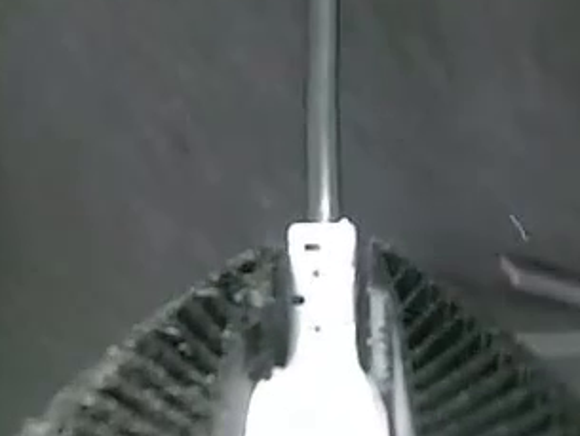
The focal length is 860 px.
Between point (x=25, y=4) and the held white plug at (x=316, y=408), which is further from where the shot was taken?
point (x=25, y=4)

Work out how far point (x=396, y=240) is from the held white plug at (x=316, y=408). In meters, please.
0.092 meters

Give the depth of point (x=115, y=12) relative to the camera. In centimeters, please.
18.8 centimeters

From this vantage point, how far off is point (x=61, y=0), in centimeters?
18.8 centimeters

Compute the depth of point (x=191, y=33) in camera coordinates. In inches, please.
7.4 inches

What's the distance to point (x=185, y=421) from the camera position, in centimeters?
9.8 centimeters

